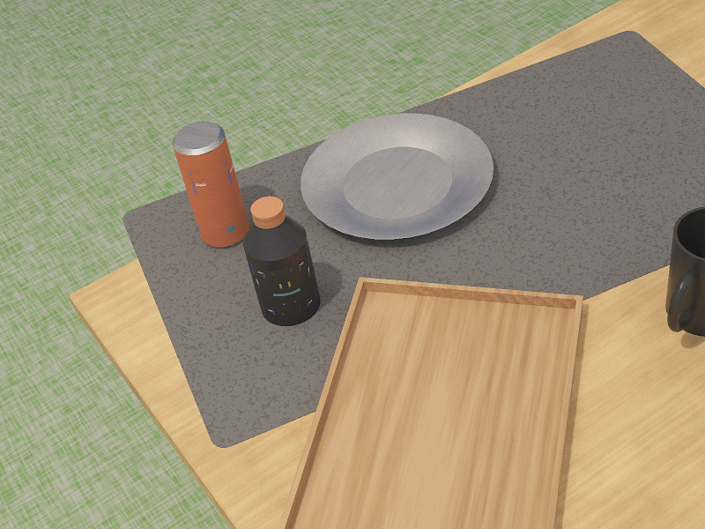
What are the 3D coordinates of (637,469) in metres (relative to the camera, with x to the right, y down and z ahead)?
(0.236, 0.170, 0.898)

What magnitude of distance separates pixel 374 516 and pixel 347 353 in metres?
0.18

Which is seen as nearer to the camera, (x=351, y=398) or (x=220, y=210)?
(x=351, y=398)

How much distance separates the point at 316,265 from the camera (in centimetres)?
111.7

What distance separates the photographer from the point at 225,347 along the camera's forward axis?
3.454 ft

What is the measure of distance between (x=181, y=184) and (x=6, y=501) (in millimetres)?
772

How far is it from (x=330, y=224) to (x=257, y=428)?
253mm

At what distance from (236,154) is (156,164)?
0.17 meters

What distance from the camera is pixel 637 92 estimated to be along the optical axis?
4.109ft

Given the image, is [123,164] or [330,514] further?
[123,164]

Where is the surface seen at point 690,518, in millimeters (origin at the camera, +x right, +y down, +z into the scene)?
(268, 202, 860)

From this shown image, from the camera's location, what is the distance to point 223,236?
3.738ft

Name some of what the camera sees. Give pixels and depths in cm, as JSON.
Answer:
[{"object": "mug", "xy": [687, 274], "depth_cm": 93.1}, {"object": "plate", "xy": [397, 175], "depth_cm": 119.6}]

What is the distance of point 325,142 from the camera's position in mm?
1233

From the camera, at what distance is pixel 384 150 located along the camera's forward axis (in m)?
1.23

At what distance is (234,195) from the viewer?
1.12 metres

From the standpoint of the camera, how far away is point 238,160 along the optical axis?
227.6 centimetres

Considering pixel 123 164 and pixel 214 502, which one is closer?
pixel 214 502
